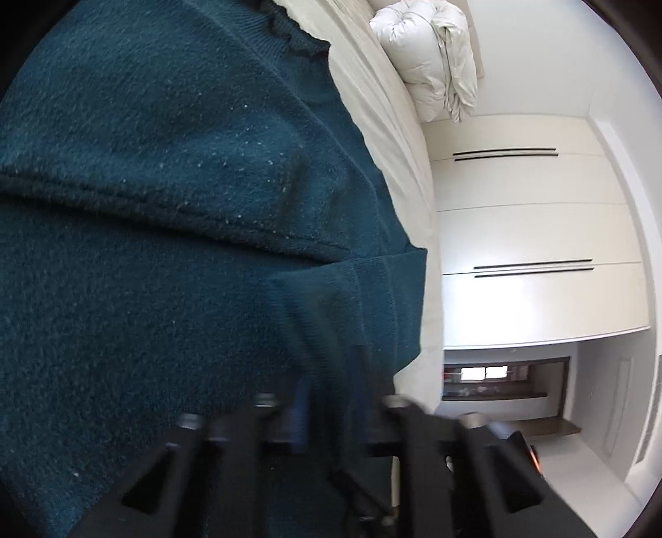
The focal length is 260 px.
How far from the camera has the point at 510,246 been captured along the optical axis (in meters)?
1.35

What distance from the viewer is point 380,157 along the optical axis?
1.066 ft

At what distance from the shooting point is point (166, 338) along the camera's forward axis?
7.4 cm

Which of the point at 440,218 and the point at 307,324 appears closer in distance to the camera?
the point at 307,324

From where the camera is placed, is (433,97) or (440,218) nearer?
(433,97)

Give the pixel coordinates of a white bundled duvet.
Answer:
[430, 54]

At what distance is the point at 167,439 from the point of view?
58 millimetres

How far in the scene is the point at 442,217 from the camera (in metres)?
1.64

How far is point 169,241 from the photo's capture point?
7.7cm

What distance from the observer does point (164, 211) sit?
71 millimetres

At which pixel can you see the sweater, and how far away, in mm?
(165,206), 71 mm

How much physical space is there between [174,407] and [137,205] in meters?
0.07

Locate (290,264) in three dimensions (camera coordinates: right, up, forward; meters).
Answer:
(-0.019, 0.010, 0.120)

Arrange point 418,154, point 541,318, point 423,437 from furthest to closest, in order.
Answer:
point 541,318 → point 418,154 → point 423,437

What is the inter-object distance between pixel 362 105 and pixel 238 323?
335mm

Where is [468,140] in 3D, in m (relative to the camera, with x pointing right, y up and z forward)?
(1.120, 1.172, 1.575)

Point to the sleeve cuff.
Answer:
[372, 306]

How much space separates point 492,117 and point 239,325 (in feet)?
8.02

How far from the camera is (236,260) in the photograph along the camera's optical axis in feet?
0.33

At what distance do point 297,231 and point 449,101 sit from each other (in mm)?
1284
